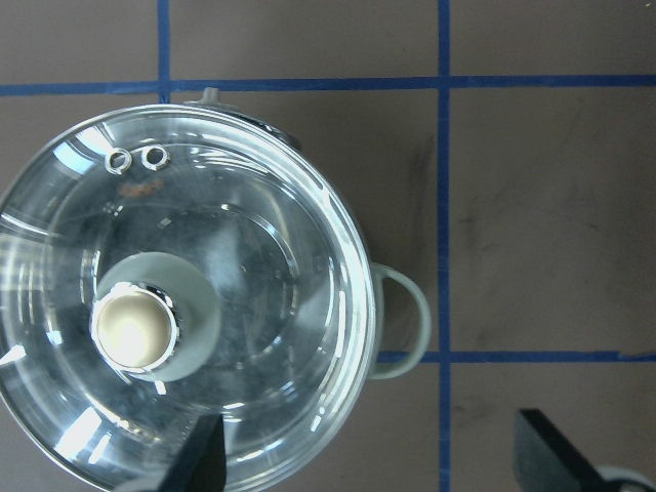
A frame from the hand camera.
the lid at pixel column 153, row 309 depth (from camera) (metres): 0.237
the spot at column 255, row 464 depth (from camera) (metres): 0.288
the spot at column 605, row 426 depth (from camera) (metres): 0.424
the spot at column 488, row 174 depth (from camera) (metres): 0.411
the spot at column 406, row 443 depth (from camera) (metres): 0.429
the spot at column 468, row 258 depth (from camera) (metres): 0.416
